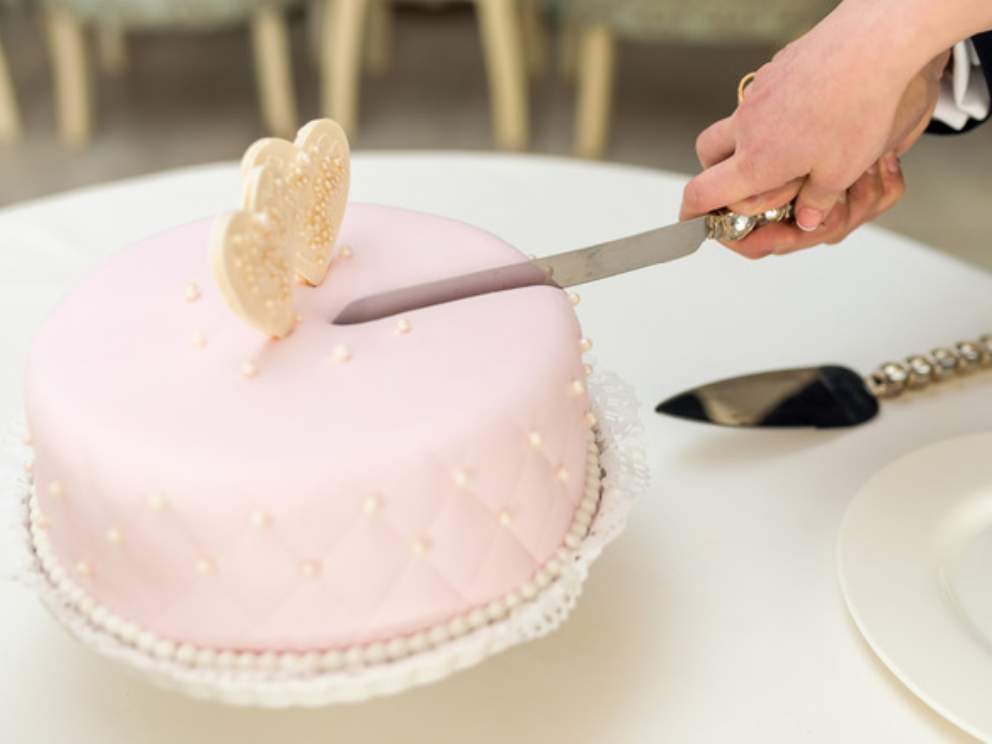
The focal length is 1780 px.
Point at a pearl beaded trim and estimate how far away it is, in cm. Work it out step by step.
Pixel: (310, 571)
Edge pixels: (65, 607), (554, 581)
Size in pixels = sqrt((554 - 65)^2 + (607 - 581)^2) = 490 px
Physical size ≈ 22.9 cm
Distance from the camera = focal length * physical size / size in pixels = 1780 * 22.9 / 490 = 83.2 cm
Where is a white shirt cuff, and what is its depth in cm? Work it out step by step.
Pixel: (962, 89)
Edge pixels: (958, 128), (969, 39)
Size in pixels = sqrt((969 - 958)^2 + (128 - 39)^2) = 90 px
Physical size ≈ 5.9 cm
Distance from the camera = focal length * physical size / size in pixels = 1780 * 5.9 / 90 = 116.7 cm
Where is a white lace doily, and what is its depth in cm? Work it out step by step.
Pixel: (320, 668)
Edge pixels: (75, 632), (620, 530)
Size in pixels = sqrt((620 - 75)^2 + (632 - 530)^2) = 554 px
Physical size ≈ 26.1 cm
Distance from the camera = focal length * physical size / size in pixels = 1780 * 26.1 / 554 = 83.9 cm
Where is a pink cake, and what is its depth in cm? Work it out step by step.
Pixel: (306, 464)
Edge pixels: (36, 484), (591, 439)
Size in pixels = sqrt((591 - 36)^2 + (484 - 439)^2) = 557 px
Physical size ≈ 25.9 cm
Distance from the camera = focal length * physical size / size in pixels = 1780 * 25.9 / 557 = 82.8 cm
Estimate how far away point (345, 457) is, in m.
0.80
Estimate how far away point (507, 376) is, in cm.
83.9
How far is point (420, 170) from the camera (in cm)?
141.2
